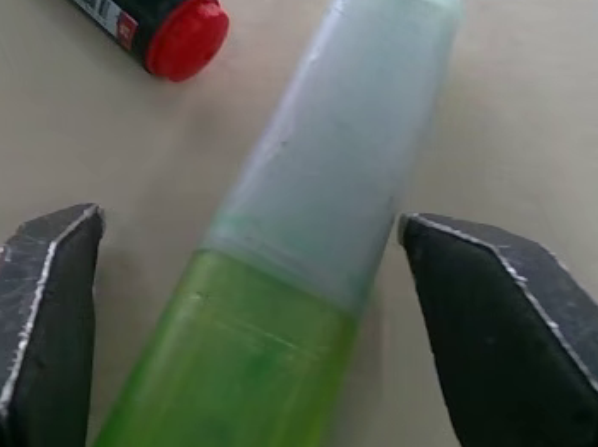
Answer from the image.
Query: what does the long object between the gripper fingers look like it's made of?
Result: translucent plastic
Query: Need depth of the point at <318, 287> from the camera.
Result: roughly 10 cm
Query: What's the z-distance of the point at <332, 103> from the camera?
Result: roughly 11 cm
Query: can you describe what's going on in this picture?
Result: two dark gripper fingers with worn, pale edges sit on either side of a long translucent object that's green at the near end and pale, whitish grey further away. a black object with a red end, like a marker, lies at the top left. everything is over a plain beige surface.
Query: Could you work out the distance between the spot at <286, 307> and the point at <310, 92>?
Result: roughly 4 cm
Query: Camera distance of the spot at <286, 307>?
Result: roughly 9 cm
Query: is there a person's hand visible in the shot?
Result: no, there isn't
